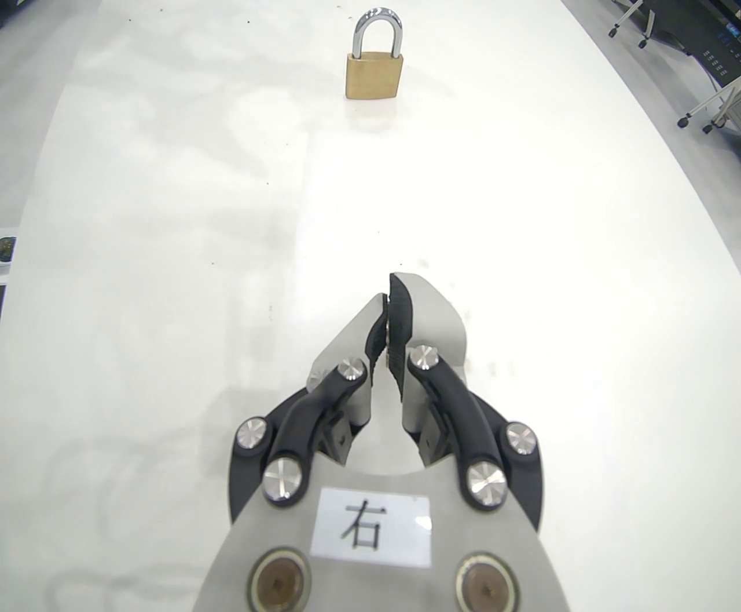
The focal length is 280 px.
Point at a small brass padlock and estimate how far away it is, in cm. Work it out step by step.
Position in the image: (374, 69)
Edge pixels: (351, 52), (402, 56)
Apparent size = √((402 - 351)² + (56 - 52)²) = 51 px
Physical size ≈ 4.0 cm
Distance from the camera = focal length · physical size / apparent size = 280 · 4.0 / 51 = 22.0 cm
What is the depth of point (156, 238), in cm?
17.1
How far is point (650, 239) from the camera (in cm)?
23.4
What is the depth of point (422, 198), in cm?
20.9
